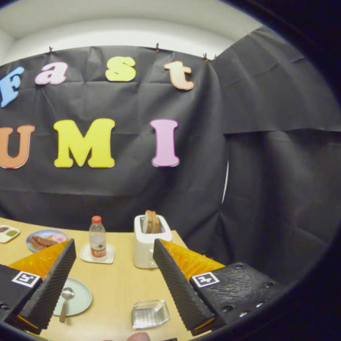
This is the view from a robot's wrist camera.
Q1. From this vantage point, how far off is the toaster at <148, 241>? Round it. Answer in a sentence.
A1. The camera is 0.45 meters from the toaster at <148, 241>.

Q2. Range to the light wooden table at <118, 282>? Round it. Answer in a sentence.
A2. I'd say 0.38 meters.

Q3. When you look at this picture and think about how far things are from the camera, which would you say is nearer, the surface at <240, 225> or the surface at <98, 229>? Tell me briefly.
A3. The surface at <98, 229>.

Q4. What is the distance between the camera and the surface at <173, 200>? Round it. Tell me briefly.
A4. About 0.95 meters.

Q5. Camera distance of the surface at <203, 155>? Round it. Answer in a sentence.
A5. I'd say 0.96 meters.

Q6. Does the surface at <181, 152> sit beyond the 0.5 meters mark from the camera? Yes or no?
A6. yes

